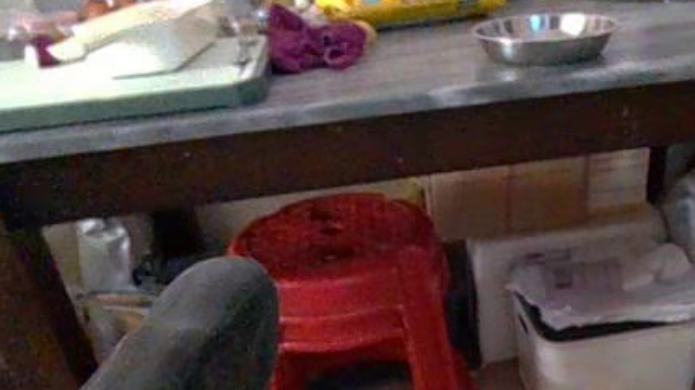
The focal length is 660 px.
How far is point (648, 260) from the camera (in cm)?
115.0
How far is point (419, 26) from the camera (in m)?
0.92
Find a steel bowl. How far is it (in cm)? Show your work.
Position in the image: (588, 39)
Opposite edges: (479, 39), (607, 39)
Apparent size = 607 - 479 = 128 px
Physical size ≈ 12.8 cm
Depth = focal length × physical size / apparent size = 660 × 12.8 / 128 = 66.0 cm
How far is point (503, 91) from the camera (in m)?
0.62
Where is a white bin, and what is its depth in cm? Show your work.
Position in the image: (583, 381)
Opposite edges: (520, 360), (693, 381)
Apparent size = √((693 - 520)² + (381 - 360)²) = 174 px
Physical size ≈ 31.6 cm
Depth = focal length × physical size / apparent size = 660 × 31.6 / 174 = 119.9 cm
